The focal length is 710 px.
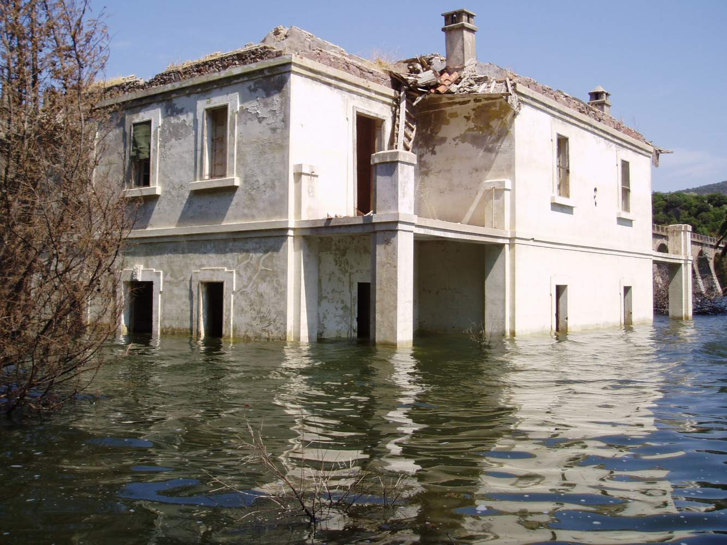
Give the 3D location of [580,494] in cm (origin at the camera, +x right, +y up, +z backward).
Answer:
(146, -149, -480)

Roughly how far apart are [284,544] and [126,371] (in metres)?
7.29

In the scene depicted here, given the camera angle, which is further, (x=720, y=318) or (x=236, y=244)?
(x=720, y=318)

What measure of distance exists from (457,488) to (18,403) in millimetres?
4625

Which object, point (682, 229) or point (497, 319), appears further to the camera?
point (682, 229)

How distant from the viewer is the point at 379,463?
546 cm

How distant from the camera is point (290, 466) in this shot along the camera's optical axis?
536 centimetres

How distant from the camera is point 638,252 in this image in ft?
78.0

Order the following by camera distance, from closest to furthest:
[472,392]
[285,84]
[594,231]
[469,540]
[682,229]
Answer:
1. [469,540]
2. [472,392]
3. [285,84]
4. [594,231]
5. [682,229]

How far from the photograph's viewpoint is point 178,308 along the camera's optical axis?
16.9 meters

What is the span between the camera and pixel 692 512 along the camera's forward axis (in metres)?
4.44

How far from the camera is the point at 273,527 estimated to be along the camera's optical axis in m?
4.20

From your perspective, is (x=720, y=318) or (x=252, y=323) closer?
(x=252, y=323)

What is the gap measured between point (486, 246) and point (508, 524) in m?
13.5

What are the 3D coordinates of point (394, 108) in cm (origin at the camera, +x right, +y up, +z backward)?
(77, 406, -1772)

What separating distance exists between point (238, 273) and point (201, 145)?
3.26 meters

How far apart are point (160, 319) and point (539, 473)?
44.2 ft

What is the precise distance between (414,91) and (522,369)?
914 cm

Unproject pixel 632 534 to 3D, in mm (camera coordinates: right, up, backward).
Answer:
(1542, -1499, -4090)

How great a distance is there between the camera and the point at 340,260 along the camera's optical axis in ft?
52.9

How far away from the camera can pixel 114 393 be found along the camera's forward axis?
28.3 feet

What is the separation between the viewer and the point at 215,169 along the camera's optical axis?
1672cm

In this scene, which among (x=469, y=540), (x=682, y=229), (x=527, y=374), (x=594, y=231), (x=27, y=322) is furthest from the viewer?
(x=682, y=229)
